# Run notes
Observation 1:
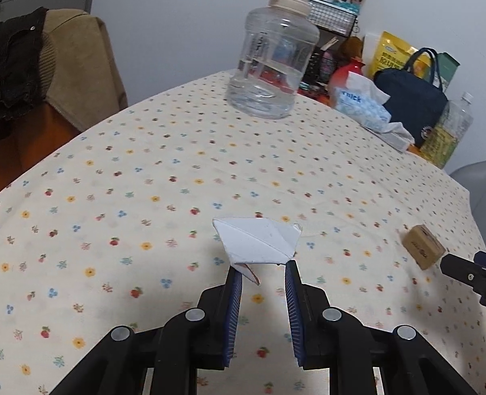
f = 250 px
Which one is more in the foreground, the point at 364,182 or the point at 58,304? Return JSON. {"result": "point at 58,304"}
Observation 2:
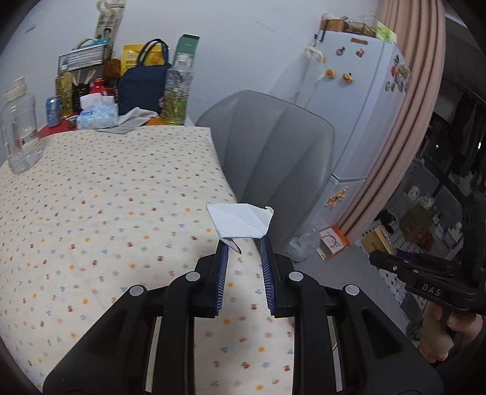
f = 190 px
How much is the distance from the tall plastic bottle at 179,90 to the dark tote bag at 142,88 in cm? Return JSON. {"result_cm": 14.9}
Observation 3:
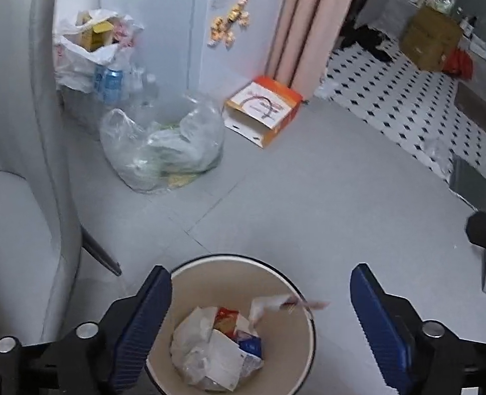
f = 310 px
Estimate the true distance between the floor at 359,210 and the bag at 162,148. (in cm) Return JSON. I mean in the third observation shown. {"result_cm": 70.4}
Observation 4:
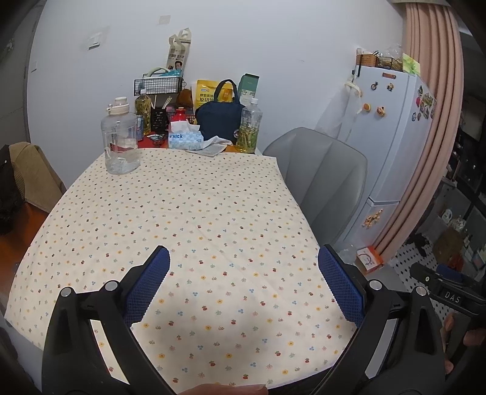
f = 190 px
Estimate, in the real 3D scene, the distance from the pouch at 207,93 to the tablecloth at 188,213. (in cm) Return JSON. {"result_cm": 69.8}
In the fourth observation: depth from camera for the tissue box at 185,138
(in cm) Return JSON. {"result_cm": 66.7}
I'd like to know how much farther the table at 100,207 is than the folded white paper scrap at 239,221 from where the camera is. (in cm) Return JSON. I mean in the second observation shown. {"result_cm": 10.7}
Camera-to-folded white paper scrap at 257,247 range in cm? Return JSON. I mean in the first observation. {"result_cm": 12.2}
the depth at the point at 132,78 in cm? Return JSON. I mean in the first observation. {"result_cm": 116.6}
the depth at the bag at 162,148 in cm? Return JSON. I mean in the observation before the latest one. {"result_cm": 84.4}
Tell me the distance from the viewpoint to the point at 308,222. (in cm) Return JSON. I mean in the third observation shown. {"result_cm": 99.1}
